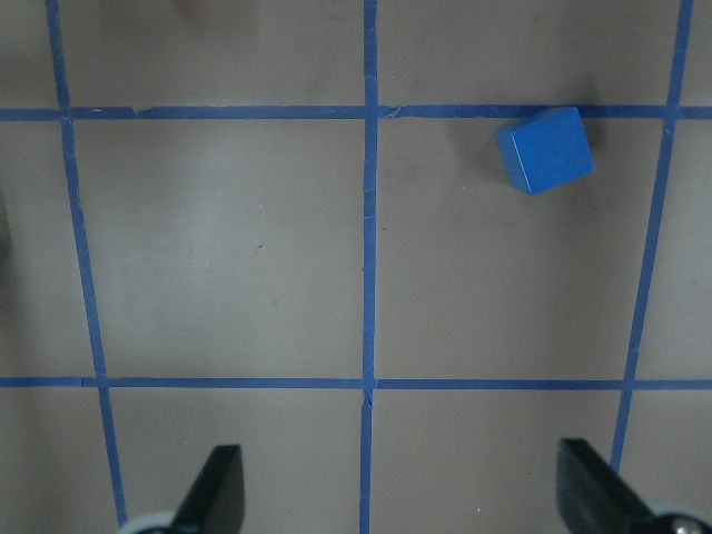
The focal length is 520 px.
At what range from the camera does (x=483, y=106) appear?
0.410 metres

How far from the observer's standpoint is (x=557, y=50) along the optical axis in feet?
1.306

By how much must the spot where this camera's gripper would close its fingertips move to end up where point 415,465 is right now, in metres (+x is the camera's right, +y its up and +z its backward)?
(0.044, -0.135, -0.342)

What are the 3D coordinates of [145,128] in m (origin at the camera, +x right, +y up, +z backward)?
(-0.172, 0.112, -0.417)

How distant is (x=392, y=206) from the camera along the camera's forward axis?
43.3cm

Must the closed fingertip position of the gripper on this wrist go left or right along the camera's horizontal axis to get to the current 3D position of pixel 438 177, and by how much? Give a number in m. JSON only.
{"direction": "right", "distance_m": 0.054}

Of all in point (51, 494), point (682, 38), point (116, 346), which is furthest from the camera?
point (51, 494)

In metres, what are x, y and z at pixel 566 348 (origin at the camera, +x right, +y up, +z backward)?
(0.188, -0.074, -0.467)

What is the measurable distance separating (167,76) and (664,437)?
0.548 metres

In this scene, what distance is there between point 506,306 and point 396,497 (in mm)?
223

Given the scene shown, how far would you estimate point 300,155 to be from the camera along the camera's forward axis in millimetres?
422

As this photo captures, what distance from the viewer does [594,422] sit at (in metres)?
0.487

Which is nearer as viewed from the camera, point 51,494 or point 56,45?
point 56,45

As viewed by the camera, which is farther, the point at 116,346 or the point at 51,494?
the point at 51,494

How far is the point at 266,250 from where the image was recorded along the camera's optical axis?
44.5cm

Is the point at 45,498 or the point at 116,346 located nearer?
the point at 116,346

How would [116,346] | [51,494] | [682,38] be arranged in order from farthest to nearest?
[51,494] > [116,346] > [682,38]

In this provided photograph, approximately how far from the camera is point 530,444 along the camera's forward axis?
0.495 m

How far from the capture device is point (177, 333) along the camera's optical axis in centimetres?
46.7

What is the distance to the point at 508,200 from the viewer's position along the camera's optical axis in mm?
430

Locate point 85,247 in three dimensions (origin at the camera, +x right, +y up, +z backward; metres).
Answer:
(-0.235, 0.017, -0.446)

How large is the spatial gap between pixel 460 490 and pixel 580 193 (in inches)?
11.98

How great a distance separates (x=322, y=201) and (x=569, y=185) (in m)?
0.204

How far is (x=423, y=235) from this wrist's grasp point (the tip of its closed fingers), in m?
0.295

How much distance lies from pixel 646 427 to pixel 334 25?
1.494ft

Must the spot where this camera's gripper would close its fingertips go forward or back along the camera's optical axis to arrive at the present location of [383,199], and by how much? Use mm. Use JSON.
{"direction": "forward", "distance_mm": 271}

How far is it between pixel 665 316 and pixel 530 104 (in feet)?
0.739
